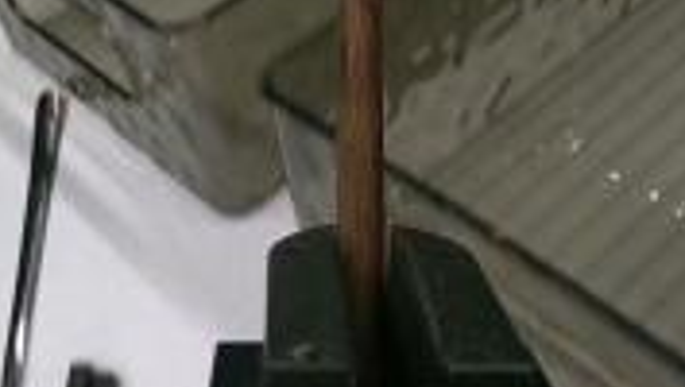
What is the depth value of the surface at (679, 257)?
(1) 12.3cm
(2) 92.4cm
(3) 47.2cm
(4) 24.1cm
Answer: 4
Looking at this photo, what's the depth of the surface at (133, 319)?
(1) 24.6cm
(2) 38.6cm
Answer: 1
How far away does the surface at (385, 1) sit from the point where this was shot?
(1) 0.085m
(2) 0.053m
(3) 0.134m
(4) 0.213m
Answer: 4
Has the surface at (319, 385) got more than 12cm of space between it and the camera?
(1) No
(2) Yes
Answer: 1
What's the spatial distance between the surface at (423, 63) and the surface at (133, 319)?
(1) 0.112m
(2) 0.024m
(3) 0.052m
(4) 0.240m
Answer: 1
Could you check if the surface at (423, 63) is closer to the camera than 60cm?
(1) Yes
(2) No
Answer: 1
